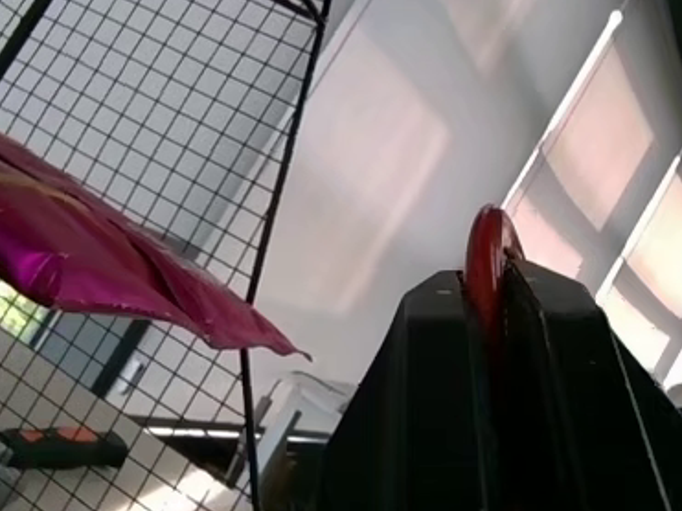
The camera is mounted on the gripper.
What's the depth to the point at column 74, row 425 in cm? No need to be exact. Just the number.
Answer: 66
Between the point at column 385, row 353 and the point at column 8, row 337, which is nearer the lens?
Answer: point at column 385, row 353
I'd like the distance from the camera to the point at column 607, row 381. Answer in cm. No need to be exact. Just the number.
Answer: 7
